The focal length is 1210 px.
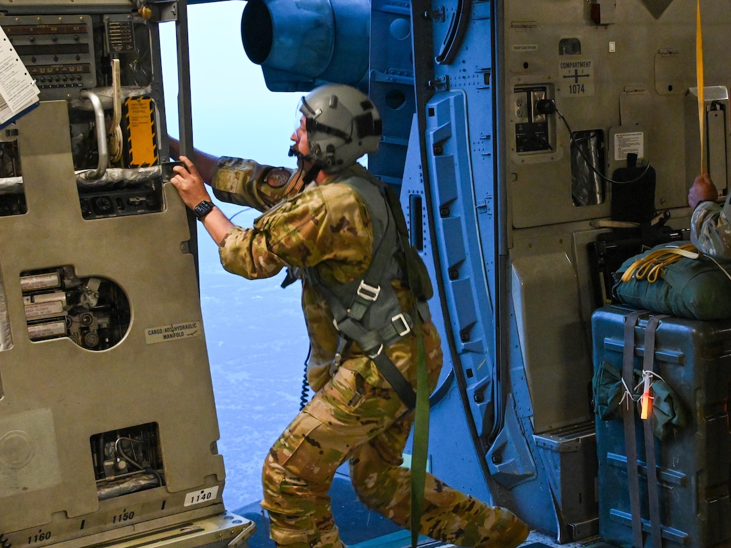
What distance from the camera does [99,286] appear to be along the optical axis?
422cm

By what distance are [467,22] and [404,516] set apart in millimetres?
2127

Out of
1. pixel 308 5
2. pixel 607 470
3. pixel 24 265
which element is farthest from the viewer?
pixel 308 5

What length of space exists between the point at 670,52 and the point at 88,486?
330cm

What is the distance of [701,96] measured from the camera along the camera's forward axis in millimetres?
5150

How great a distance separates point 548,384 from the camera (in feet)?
17.3

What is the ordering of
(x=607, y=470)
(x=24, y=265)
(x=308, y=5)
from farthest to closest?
(x=308, y=5), (x=607, y=470), (x=24, y=265)

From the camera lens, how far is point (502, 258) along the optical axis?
5226mm

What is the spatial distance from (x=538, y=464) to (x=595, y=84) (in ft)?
5.68

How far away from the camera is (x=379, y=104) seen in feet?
20.0

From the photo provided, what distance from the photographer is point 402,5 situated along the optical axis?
5887 mm

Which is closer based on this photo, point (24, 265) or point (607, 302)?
point (24, 265)

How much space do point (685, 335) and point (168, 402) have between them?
1.94 metres

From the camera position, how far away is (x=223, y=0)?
594 centimetres

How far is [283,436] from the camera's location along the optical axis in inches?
167

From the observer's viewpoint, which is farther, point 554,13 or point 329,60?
point 329,60

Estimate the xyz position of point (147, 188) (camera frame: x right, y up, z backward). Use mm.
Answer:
(-752, 299, -4279)

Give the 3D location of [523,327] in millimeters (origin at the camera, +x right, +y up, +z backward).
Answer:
(685, -233, -5211)

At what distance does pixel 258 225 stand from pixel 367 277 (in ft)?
1.39

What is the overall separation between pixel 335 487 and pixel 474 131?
243cm

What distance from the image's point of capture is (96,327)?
13.9 feet

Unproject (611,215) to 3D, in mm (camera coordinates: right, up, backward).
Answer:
(1151, 271, -5582)
